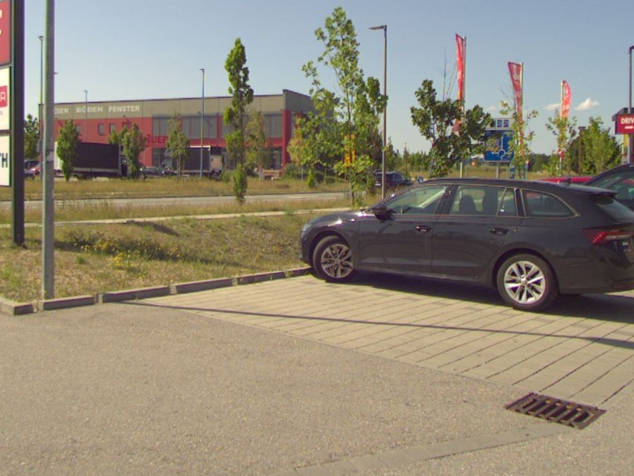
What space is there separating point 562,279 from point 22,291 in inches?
245

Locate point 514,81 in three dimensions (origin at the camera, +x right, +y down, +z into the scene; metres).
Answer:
(7.84, -6.06, 28.92)

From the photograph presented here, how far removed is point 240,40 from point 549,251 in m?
20.8

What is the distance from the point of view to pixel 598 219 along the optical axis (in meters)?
8.12

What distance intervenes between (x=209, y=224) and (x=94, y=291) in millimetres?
11175

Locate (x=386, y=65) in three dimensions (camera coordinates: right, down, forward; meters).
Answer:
(2.74, -6.60, 28.15)

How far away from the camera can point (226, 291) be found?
8.72 metres

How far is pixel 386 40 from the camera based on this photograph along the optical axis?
2799cm

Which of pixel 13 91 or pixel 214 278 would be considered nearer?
pixel 214 278

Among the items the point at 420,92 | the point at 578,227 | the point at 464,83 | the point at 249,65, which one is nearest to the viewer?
the point at 578,227

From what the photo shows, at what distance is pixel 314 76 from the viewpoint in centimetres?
1826

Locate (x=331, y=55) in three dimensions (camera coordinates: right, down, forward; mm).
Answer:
(369, -4649, 18529)

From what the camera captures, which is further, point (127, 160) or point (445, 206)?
point (127, 160)

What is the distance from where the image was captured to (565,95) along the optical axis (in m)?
38.6

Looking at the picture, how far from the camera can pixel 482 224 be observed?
28.5ft

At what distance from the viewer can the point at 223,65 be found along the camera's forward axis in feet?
88.7

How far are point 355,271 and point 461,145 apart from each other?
568 inches

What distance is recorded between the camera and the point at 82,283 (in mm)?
8822

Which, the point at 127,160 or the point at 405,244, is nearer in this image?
the point at 405,244

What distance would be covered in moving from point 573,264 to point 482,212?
3.90 ft

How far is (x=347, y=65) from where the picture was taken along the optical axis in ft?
61.1

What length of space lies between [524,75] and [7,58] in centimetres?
2471

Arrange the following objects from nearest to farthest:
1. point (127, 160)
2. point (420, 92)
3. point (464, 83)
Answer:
point (420, 92), point (464, 83), point (127, 160)
